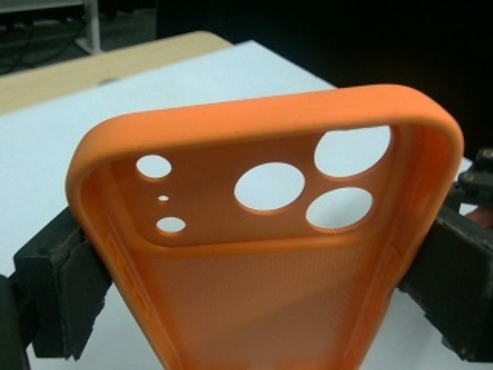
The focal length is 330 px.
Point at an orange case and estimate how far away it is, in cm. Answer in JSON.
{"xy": [256, 290], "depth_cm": 9.6}
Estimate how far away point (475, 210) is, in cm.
19.0
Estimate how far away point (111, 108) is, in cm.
34.5
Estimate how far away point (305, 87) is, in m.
0.47
